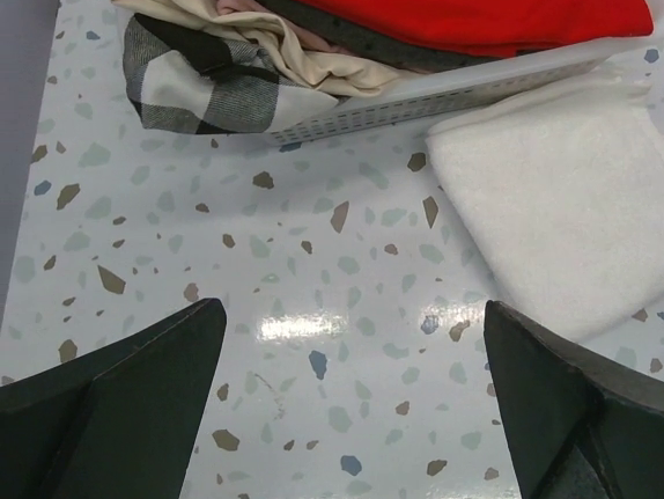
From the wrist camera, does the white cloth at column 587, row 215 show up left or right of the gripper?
right
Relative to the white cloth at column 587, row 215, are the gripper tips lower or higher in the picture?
lower
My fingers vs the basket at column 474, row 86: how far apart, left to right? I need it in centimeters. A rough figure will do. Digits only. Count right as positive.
+7
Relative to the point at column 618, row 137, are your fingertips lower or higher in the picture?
lower
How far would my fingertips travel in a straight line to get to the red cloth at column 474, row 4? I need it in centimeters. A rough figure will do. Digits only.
23
